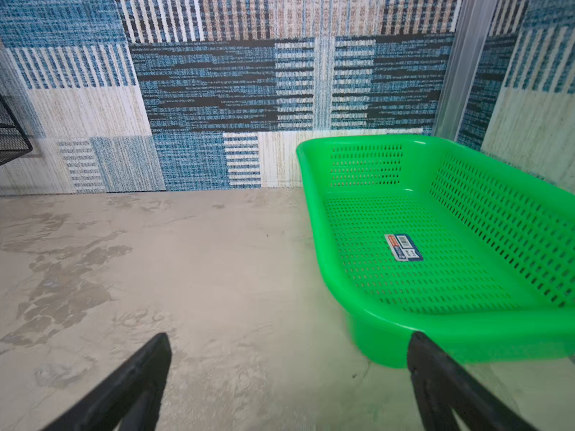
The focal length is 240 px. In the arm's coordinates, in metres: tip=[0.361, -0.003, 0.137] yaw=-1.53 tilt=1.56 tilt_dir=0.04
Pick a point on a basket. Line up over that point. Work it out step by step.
Basket: at (546, 328)
Spot straight below the gripper: below the picture
Gap right in the picture ≈ 0.143 m
Gap up in the picture ≈ 0.029 m
Picture right, in the arm's axes = (cos(yaw), sin(yaw)) = (cos(-1.53), sin(-1.53)) = (0.041, -0.999)
Picture up, in the arm's axes = (-sin(yaw), cos(yaw)) = (0.999, 0.041)
Move = gap right · picture right + gap up · picture up = 0.143 · (0.041, -0.999) + 0.029 · (0.999, 0.041) = (0.035, -0.142) m
New position = tip + move = (0.361, -0.003) + (0.035, -0.142) = (0.396, -0.145) m
Length of the move = √(0.035² + (-0.142)²) = 0.146 m
Lined up already (within 0.02 m)? 0.146 ≥ 0.02, so no
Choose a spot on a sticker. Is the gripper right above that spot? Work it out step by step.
Sticker: at (404, 247)
Spot straight below the gripper: below the picture
Gap right in the picture ≈ 0.159 m
Gap up in the picture ≈ 0.211 m
Picture right, in the arm's axes = (cos(yaw), sin(yaw)) = (cos(-1.53), sin(-1.53)) = (0.041, -0.999)
Picture up, in the arm's axes = (-sin(yaw), cos(yaw)) = (0.999, 0.041)
Move = gap right · picture right + gap up · picture up = 0.159 · (0.041, -0.999) + 0.211 · (0.999, 0.041) = (0.217, -0.150) m
New position = tip + move = (0.361, -0.003) + (0.217, -0.150) = (0.578, -0.153) m
Length of the move = √(0.217² + (-0.150)²) = 0.264 m
Lined up (within 0.02 m)? 0.264 ≥ 0.02, so no
